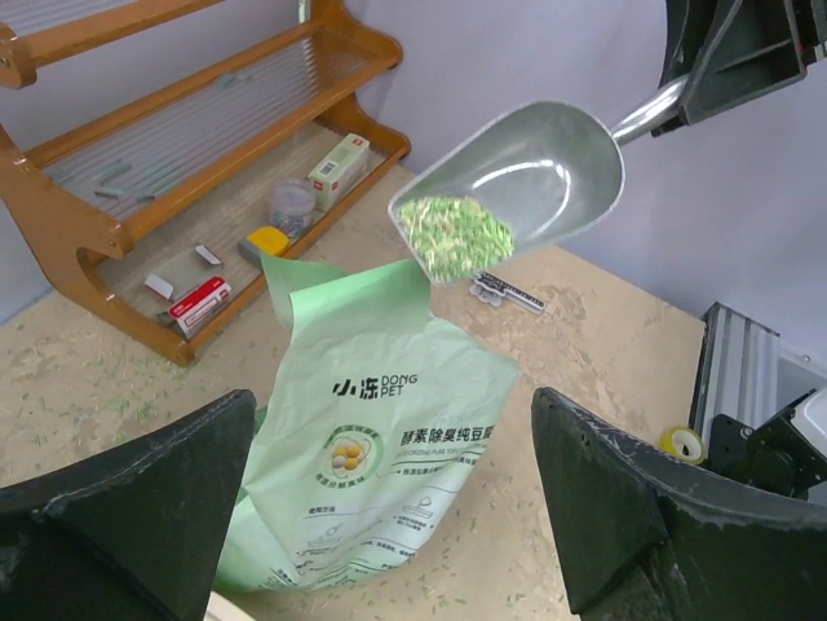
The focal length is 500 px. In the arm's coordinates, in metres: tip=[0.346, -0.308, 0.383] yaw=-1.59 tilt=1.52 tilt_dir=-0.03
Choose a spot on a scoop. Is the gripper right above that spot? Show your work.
Scoop: pixel (540, 167)
Going straight down, the gripper lands at: (334, 610)
Offset right in the image ≈ 0.093 m
Offset up in the image ≈ 0.193 m
Image right, in the arm's axes = (cos(yaw), sin(yaw)) = (cos(-1.59), sin(-1.59)) = (-0.019, -1.000)
Image up, in the arm's axes = (-sin(yaw), cos(yaw)) = (1.000, -0.019)
Move = offset right × image right + offset up × image up = 0.093 × (-0.019, -1.000) + 0.193 × (1.000, -0.019) = (0.191, -0.097) m
New position = tip + move = (0.346, -0.308) + (0.191, -0.097) = (0.537, -0.405) m
Distance to move = √(0.191² + (-0.097)²) = 0.214 m
Lined up (within 0.02 m)? 0.214 ≥ 0.02, so no
